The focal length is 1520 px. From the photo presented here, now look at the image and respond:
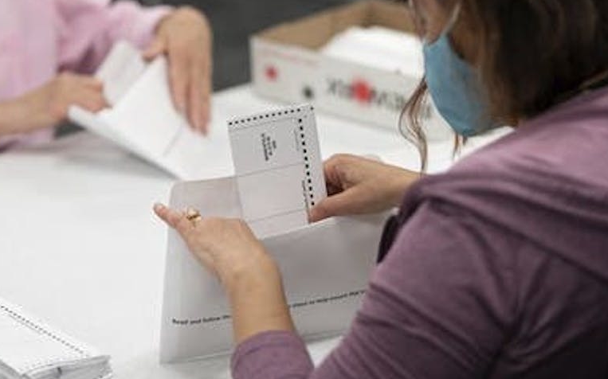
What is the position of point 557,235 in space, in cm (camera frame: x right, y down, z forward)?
(19, 3, 118)

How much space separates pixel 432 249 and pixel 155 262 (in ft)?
2.24

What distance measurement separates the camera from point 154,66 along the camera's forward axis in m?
2.19

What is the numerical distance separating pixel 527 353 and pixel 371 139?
3.42 ft

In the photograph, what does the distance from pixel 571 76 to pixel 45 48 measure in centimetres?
130

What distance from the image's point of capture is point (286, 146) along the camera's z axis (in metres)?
1.61

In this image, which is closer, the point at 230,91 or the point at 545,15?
the point at 545,15

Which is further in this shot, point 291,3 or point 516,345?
point 291,3

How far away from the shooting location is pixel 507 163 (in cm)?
120

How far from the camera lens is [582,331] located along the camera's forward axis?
1.20m

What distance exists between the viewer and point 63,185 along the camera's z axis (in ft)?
6.68

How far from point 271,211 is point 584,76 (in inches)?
18.2

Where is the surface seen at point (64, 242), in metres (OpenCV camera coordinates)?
(-0.29, 0.07, 1.86)

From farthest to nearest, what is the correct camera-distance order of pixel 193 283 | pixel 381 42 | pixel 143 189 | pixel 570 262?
pixel 381 42
pixel 143 189
pixel 193 283
pixel 570 262

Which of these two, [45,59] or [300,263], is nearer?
[300,263]

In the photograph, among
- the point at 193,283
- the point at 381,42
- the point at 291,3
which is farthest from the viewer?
the point at 291,3

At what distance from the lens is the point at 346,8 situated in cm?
256

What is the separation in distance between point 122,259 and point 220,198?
234 millimetres

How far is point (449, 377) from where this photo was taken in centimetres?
119

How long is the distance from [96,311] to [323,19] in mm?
958

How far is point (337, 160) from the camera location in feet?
5.53

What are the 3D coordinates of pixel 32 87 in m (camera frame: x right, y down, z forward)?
(-0.43, -0.16, 2.38)

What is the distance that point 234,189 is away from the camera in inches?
64.1
